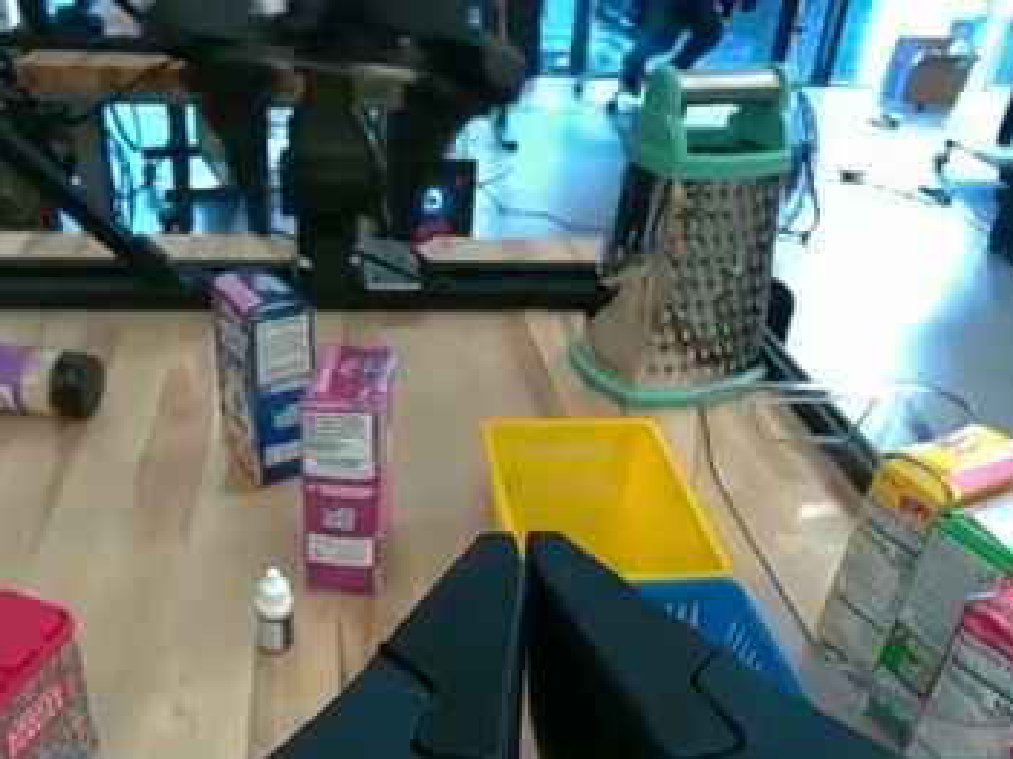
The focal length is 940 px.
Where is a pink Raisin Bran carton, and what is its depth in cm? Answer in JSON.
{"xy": [350, 385], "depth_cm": 48.5}
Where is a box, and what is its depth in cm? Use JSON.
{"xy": [261, 316], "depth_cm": 55.8}
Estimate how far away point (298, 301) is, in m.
0.570
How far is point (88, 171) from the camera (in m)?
1.713
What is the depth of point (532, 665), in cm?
9.2
